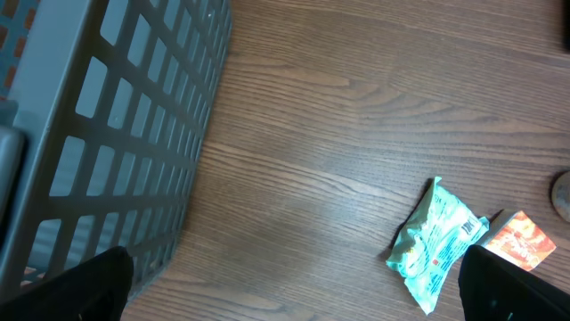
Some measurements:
Say which is nearer to the lens: the surface at (56, 118) or the teal packet near (436, 245).
Answer:
surface at (56, 118)
Is the surface at (433, 180) less than 200 mm away from where the picture was taken?
Answer:
no
I want to know how far the surface at (57, 188) is from the camera. I need it in mm.
Answer:
120
Which is closer to where the photo was taken from, the surface at (60, 118) or the surface at (345, 134)?
Answer:
surface at (60, 118)
The surface at (27, 249) closer than the surface at (123, 261)?
Answer:
no
